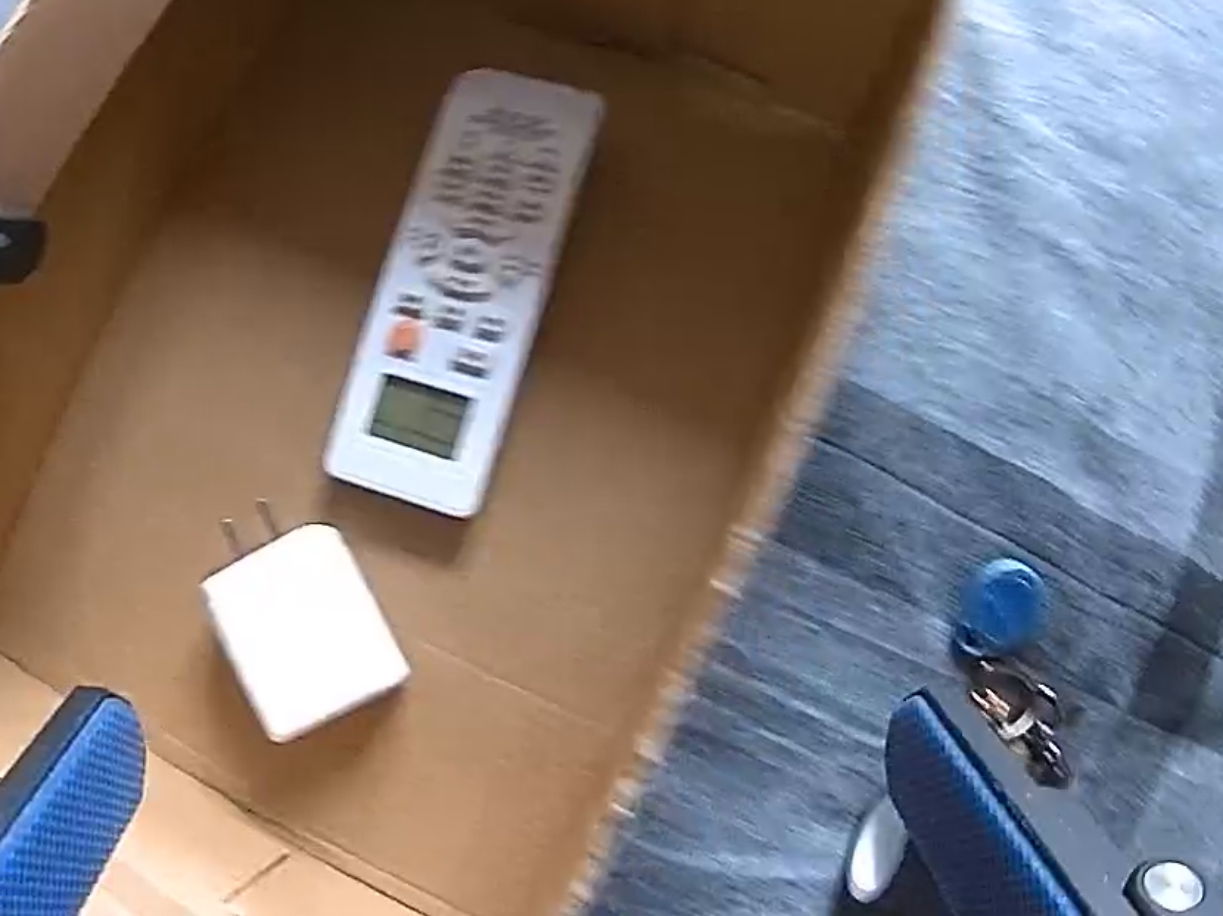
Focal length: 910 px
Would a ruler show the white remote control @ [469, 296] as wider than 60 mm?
no
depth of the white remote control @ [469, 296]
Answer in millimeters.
255 mm
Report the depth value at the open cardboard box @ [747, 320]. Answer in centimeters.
26.4 cm
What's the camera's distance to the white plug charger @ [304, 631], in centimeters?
23.5 cm
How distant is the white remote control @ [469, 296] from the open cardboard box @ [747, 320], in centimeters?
8.3 cm
